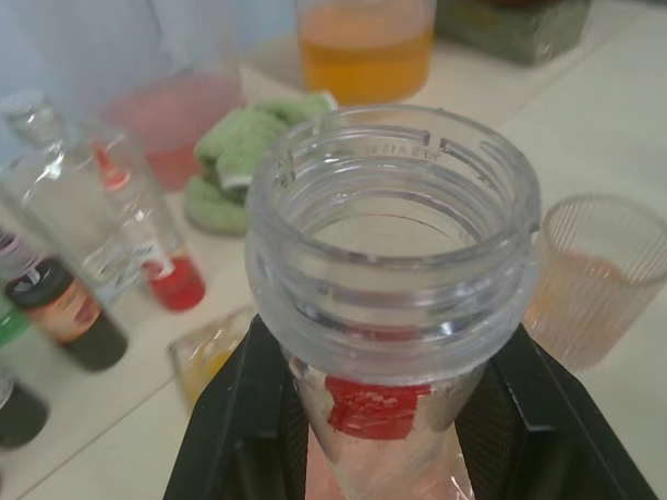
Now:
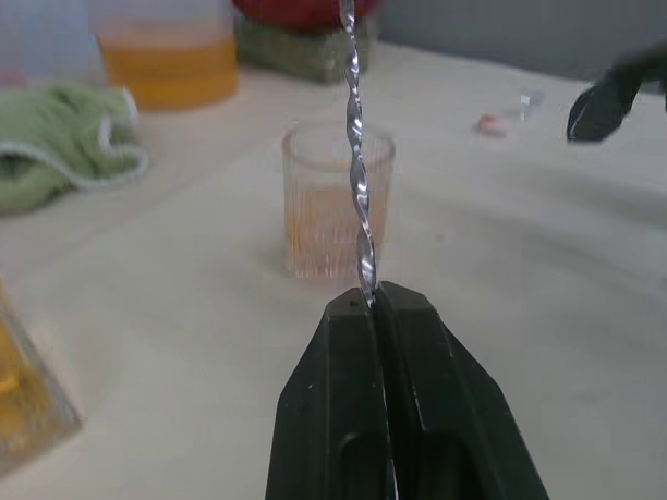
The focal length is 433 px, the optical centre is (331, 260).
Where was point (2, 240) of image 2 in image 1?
[238, 264]
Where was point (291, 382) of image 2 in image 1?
on the gripper
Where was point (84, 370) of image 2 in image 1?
hidden
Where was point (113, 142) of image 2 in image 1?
hidden
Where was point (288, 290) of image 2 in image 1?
hidden
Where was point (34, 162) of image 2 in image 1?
hidden
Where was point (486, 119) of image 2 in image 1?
out of view
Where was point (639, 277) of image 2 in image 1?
out of view
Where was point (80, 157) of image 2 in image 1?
hidden
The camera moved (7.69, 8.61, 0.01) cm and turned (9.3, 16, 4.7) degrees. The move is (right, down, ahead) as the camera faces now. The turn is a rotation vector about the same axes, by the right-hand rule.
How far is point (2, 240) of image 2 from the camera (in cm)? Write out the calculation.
Same point in image 1: (238, 264)
Lens distortion: small
With the camera's turn undone = (238, 264) rotated by (-9.3, -16, -4.7) degrees = (100, 354)
Parallax in y = 354 - 240 = 114 px
Pixels from centre = 354 - 260 = 94 px
Depth = (focal length · move down - pixels from centre · move ahead) / parallax = (433 · 8.61 - 94 · 0.01) / 114 = (3728.13 - 0.94) / 114 = 3727.19 / 114 = 32.7 cm
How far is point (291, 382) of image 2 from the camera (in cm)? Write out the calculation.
Same point in image 1: it moves with the camera, so can't triangulate
Depth ≈ 7.0 cm
